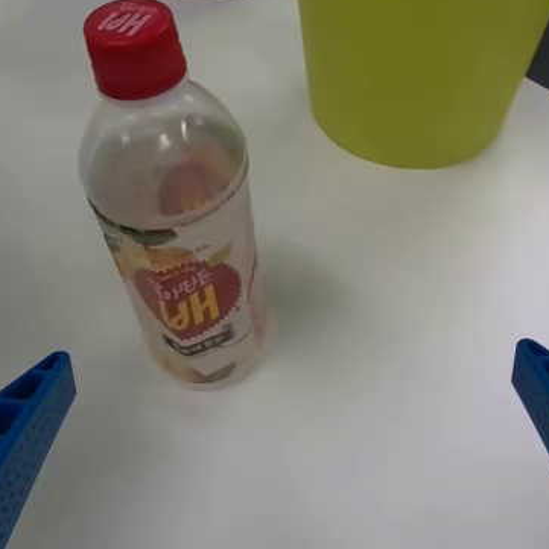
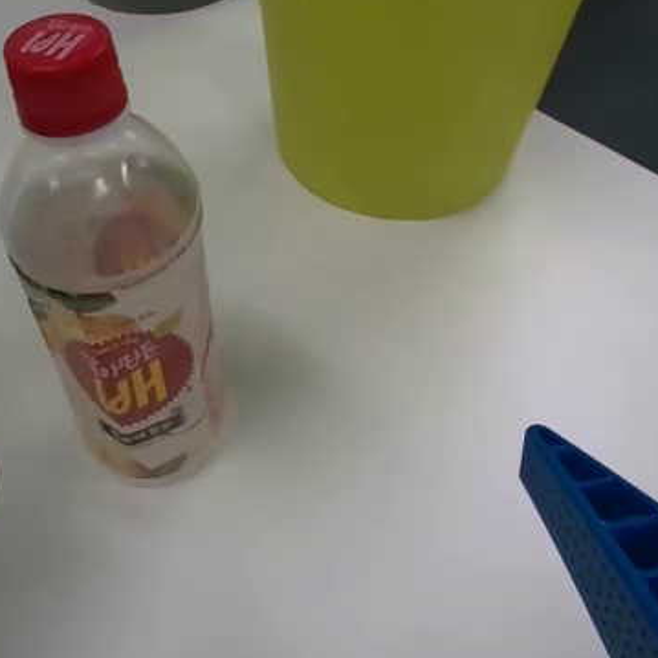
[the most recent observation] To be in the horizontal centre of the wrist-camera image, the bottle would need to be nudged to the right.
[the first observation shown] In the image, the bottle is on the left.
